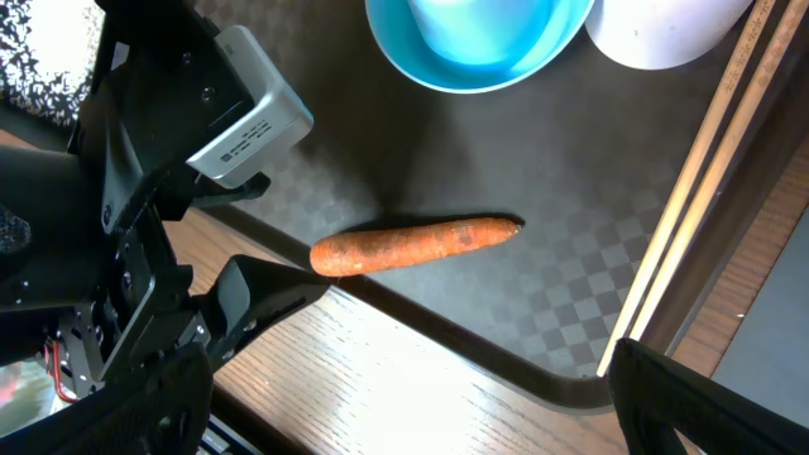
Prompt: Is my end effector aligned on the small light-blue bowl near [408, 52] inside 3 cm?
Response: No.

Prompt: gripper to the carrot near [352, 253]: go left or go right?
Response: Should be left.

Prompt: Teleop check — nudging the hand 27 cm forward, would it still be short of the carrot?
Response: No.

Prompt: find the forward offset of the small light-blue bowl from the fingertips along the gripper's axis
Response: I'd say 17.8 cm.

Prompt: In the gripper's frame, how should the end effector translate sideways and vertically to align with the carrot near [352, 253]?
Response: You'd move 3.2 cm left and 5.2 cm down.

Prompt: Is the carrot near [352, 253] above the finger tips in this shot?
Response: Yes.

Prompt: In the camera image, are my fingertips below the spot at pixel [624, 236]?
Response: Yes.

